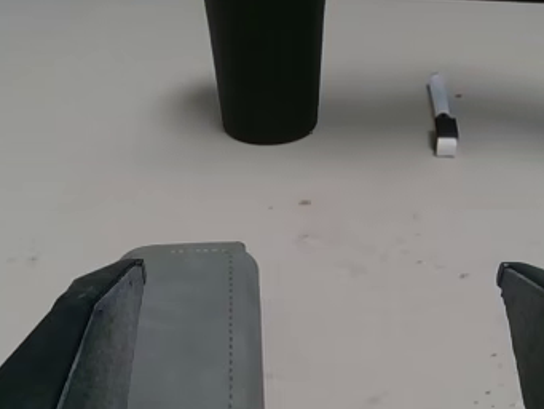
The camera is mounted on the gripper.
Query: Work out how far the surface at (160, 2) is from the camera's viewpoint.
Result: 672 millimetres, roughly.
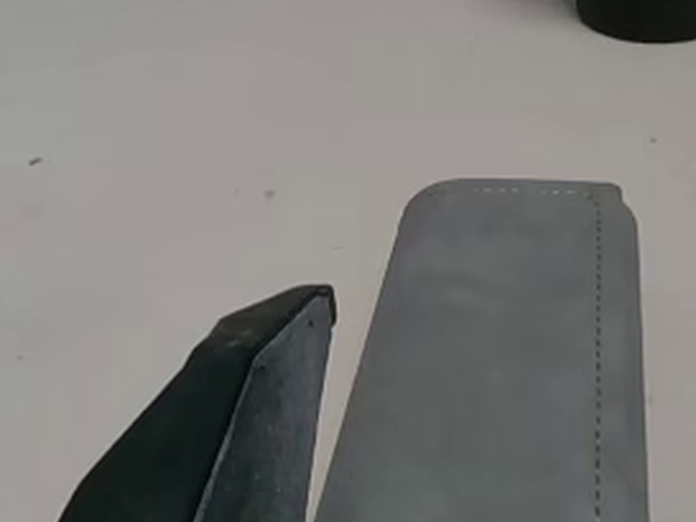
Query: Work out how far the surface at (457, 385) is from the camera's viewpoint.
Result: 189 millimetres, roughly.
